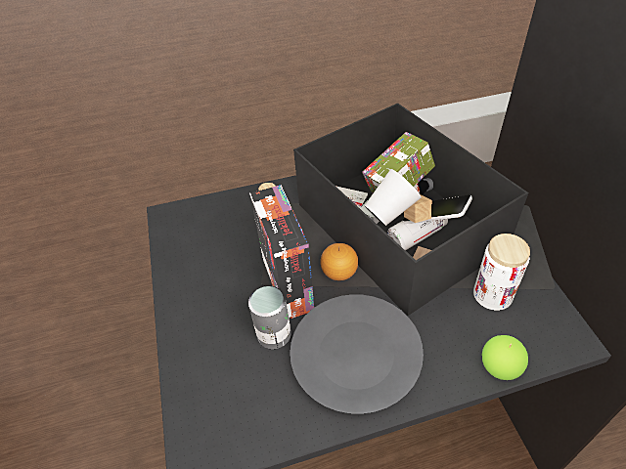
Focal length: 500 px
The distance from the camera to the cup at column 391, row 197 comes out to 38.0 inches.
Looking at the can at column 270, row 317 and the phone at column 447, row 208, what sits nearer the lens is the can.
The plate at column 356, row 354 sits 37.2 inches from the camera.
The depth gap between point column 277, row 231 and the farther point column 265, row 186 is 11.3 inches.
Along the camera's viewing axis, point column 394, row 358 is 36.8 inches out.
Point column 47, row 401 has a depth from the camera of 76.4 inches.
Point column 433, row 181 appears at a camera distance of 48.0 inches.
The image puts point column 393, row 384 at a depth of 35.1 inches.
